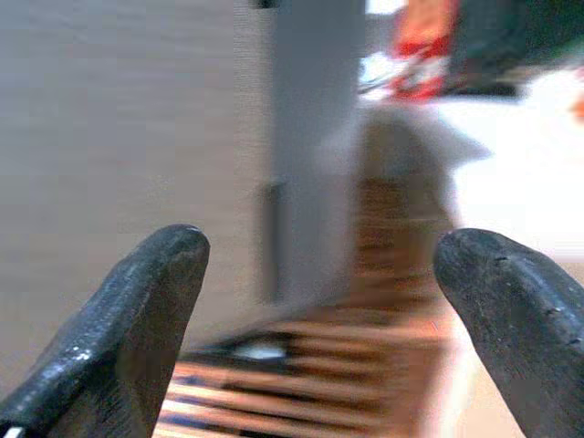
1. Where along the depth axis is point 471,327, counting from the camera? Report lengths in inches. Tell me briefly.
Roughly 3.4in from the viewpoint.
2. How far does point 182,302 lie from the point of view of this shot? Report lengths in inches. Tell me briefly.
3.3in or so.
3. Compute the depth of point 170,351 in camera coordinates. Report lengths in inches. Answer in a sentence.
I'd say 3.1in.
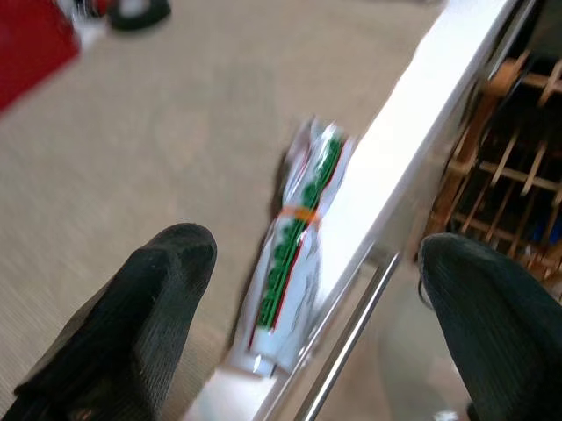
4. Where along the depth axis is point 493,323, counting from the camera? Report lengths in inches. Tell me briefly.
Roughly 2.7in from the viewpoint.
5. How far does point 414,170 lie from the point of view of this shot? Report lengths in inches. Tell me briefly.
11.3in or so.
6. Compute the depth of point 306,271 in camera coordinates. Report lengths in inches. Answer in a sentence.
I'd say 8.2in.
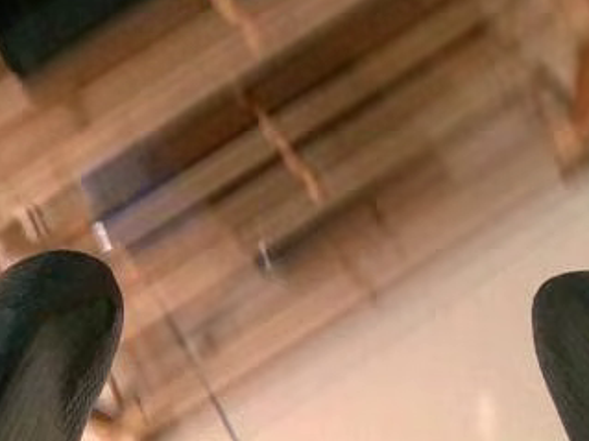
7. Where along the depth axis is point 460,174, counting from the camera? Report lengths in inches. Tell me briefly.
Roughly 34.1in from the viewpoint.
8. How far does point 192,52 lie from the point of view of this shot? Report lengths in inches. Tell me briefly.
17.2in or so.
9. Compute the depth of point 200,412 in camera coordinates. Report lengths in inches. Answer in a sentence.
I'd say 33.2in.
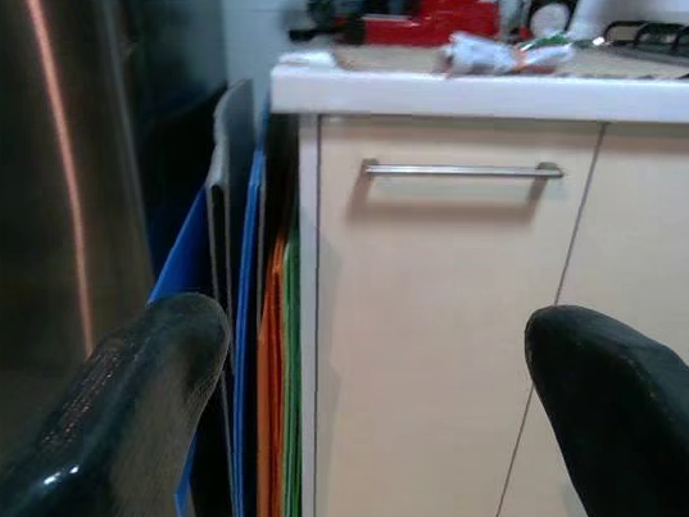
10. Where along the depth axis is point 382,207, counting from the camera? Report lengths in inches. Tell me briefly.
Roughly 22.2in from the viewpoint.
11. How far does point 626,181 lie from the point of view of this shot? Report lengths in inches. Tell me briefly.
22.3in or so.
12. Compute the depth of point 409,212 in camera coordinates. Report lengths in inches. Answer in a sentence.
I'd say 22.3in.
